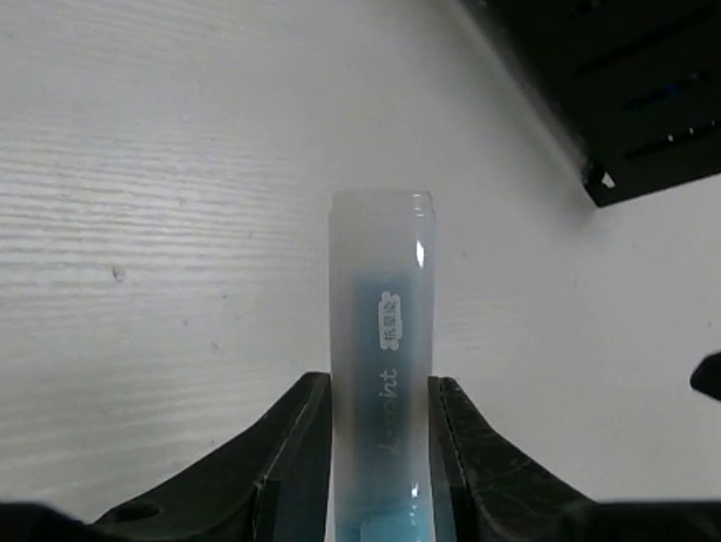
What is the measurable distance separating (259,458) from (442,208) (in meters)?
0.243

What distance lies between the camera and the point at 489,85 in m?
0.368

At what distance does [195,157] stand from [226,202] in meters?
0.019

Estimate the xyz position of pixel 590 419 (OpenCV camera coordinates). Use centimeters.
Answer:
(13.7, 8.8, 37.4)

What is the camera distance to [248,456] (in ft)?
0.309

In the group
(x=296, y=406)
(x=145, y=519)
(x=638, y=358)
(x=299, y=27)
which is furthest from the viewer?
(x=638, y=358)

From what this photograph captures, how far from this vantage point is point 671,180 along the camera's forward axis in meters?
0.379

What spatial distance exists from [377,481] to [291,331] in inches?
4.53

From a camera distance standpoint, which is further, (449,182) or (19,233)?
(449,182)

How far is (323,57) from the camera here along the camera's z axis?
11.48 inches

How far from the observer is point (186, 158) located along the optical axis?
0.240 m

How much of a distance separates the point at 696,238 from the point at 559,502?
51.6 cm

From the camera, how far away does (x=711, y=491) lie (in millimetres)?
459

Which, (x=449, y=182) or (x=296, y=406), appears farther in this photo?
(x=449, y=182)

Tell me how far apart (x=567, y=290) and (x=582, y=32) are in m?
0.142

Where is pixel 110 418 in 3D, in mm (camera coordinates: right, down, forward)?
(-78, 46, 205)

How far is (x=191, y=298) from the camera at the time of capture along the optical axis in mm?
230

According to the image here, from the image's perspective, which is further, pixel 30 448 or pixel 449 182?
pixel 449 182

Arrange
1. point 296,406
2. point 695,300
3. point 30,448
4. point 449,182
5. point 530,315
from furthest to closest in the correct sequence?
point 695,300, point 530,315, point 449,182, point 30,448, point 296,406

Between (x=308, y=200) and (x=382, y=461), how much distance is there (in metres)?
0.147

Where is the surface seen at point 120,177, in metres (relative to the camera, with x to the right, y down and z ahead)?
(-0.079, -0.031, 0.223)

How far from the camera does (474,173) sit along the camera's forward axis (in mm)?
344

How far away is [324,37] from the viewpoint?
0.295 metres
